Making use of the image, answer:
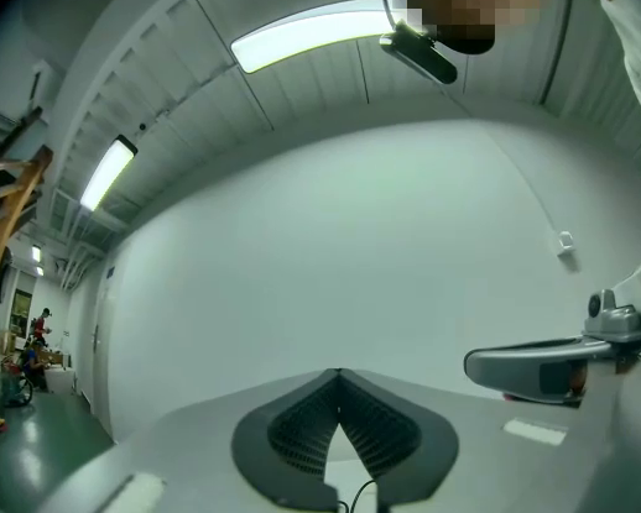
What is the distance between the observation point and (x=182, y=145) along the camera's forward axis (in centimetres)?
129.9

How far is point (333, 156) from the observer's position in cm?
92.7

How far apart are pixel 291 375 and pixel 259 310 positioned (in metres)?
0.271

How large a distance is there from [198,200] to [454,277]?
1570 millimetres

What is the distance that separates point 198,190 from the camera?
1.299 metres

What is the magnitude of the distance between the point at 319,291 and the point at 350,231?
0.826ft

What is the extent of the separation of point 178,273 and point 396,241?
118.2cm

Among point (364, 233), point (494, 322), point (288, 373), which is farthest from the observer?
point (364, 233)

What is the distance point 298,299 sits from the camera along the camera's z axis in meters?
0.652

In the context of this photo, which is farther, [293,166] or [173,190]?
[173,190]

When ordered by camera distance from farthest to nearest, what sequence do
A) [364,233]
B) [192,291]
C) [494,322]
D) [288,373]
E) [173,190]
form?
1. [173,190]
2. [192,291]
3. [364,233]
4. [288,373]
5. [494,322]

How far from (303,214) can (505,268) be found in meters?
0.795

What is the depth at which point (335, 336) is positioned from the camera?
55.0 cm

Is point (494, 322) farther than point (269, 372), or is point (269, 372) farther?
point (269, 372)

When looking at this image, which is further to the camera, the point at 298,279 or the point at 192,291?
the point at 192,291

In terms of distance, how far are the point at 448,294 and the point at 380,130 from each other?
0.931 metres

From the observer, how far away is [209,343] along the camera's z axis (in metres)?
0.713

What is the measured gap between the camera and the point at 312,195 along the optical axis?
84.6 cm

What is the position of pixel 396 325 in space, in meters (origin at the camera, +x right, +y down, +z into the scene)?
(0.225, 0.204, 0.499)

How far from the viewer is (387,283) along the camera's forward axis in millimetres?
566

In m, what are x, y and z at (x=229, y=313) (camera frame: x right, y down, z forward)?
(-0.392, 0.235, 0.736)

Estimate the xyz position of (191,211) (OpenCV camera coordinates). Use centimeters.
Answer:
(-92.7, -33.4, 120.9)

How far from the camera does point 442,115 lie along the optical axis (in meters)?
0.846
